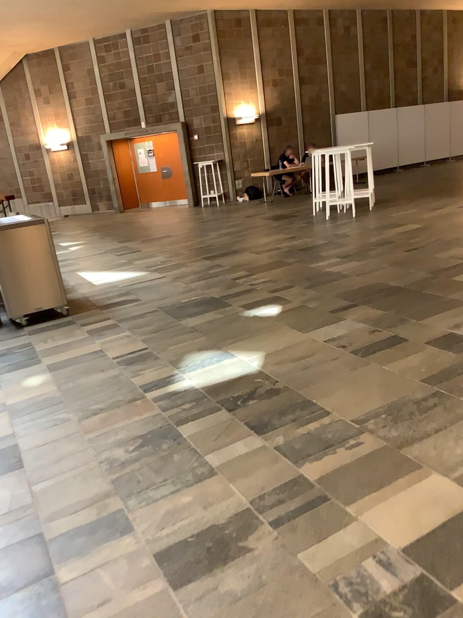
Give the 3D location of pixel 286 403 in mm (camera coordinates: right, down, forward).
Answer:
(328, 585, 2975)

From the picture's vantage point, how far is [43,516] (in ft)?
7.41

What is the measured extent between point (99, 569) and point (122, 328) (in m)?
2.86

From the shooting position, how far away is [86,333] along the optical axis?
4.64m

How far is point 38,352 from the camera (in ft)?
14.2

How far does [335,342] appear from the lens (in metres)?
3.76

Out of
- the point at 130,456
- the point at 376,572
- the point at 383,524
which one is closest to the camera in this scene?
the point at 376,572

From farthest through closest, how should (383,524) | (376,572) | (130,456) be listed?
(130,456), (383,524), (376,572)

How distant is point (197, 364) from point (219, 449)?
110cm

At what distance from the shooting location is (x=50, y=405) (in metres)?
3.31

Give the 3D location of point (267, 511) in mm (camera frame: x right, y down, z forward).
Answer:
(154, 865, 2119)

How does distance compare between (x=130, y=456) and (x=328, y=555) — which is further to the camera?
(x=130, y=456)

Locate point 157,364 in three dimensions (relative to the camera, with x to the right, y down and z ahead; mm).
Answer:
(-538, 455, 3746)

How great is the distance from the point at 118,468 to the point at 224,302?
8.62 feet

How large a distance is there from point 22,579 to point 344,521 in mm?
1253

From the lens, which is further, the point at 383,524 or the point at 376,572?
the point at 383,524

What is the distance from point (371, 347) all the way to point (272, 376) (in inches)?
30.2

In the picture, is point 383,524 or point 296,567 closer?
point 296,567

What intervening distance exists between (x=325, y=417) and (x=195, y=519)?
960 mm

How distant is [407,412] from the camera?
2.71 meters

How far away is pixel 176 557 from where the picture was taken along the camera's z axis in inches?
76.3

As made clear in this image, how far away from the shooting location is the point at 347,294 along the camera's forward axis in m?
4.75

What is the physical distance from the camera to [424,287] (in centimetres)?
462
